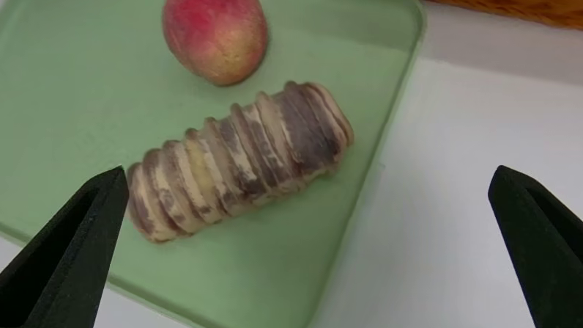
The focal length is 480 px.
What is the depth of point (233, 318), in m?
0.300
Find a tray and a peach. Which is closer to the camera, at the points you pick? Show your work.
Tray: at (75, 92), depth ≈ 39.7 cm
Peach: at (214, 26), depth ≈ 30.0 cm
Depths: 30.0 < 39.7
Closer to the camera: peach
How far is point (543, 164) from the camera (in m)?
0.283
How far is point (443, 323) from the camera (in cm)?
26.9
